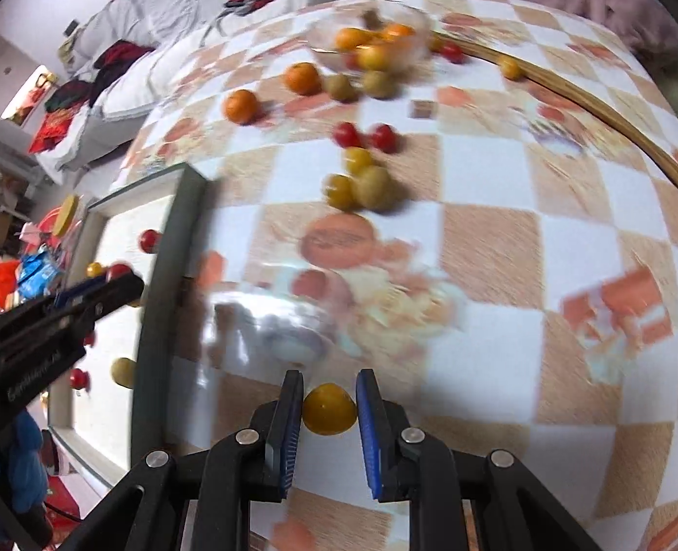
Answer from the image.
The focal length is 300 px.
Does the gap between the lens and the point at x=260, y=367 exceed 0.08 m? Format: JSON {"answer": true}
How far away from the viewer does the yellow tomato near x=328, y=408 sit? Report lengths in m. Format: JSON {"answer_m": 0.108}
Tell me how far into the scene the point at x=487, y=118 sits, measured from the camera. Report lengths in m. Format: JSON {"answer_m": 0.195}
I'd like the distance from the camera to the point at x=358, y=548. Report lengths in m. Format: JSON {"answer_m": 0.123}
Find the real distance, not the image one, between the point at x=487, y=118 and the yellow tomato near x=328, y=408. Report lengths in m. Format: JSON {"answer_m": 0.234}
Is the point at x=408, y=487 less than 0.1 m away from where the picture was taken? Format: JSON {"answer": true}
